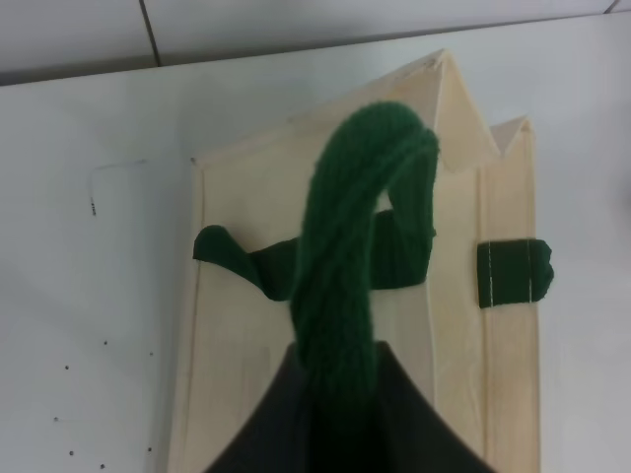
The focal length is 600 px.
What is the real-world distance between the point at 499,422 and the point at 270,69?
1.091 ft

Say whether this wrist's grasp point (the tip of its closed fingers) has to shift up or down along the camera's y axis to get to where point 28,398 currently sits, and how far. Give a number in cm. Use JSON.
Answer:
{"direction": "down", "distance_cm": 8.3}

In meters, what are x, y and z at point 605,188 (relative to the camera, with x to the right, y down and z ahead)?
(0.242, -0.044, 0.513)

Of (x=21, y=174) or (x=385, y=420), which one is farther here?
(x=21, y=174)

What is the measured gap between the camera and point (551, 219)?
0.50 metres

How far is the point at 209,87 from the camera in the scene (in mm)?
496

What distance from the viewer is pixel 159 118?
0.48 metres

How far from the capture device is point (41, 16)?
0.45 meters

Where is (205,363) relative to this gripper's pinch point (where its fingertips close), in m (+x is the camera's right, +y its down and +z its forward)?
(-0.088, 0.061, 0.318)

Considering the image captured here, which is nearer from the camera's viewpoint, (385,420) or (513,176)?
(385,420)

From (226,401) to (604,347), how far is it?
30.0cm

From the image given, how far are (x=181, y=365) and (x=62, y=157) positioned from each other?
18.7 centimetres

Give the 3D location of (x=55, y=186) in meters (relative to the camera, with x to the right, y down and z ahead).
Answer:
(-0.204, -0.041, 0.465)

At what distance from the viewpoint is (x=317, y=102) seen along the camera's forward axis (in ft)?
1.65

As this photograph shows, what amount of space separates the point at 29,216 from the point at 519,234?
37.5 centimetres

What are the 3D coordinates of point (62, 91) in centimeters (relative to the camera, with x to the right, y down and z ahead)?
(-20.6, -11.9, 48.0)

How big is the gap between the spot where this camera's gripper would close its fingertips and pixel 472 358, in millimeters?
340

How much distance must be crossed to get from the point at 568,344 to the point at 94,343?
0.36m

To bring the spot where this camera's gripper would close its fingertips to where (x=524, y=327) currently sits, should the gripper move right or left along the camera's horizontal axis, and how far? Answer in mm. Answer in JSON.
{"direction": "right", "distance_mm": 151}

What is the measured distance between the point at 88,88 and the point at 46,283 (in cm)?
15.9

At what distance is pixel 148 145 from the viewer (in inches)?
18.87

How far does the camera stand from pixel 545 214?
1.645 feet

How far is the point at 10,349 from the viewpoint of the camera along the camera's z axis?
0.44m

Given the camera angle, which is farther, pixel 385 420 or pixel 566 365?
pixel 566 365

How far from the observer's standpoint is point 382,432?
0.293 ft
